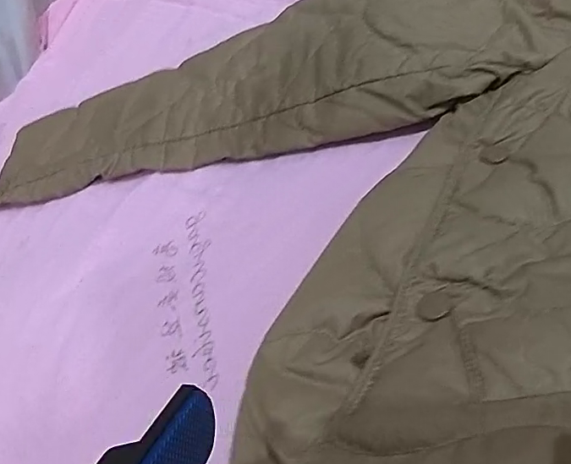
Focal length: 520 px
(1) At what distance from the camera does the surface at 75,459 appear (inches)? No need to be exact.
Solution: About 8 in
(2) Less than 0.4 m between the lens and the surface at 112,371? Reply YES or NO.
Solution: YES
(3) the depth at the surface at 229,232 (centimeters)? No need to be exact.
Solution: About 28 cm
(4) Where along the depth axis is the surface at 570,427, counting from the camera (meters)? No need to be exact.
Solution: About 0.12 m
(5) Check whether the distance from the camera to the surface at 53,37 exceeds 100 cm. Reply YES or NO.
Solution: NO
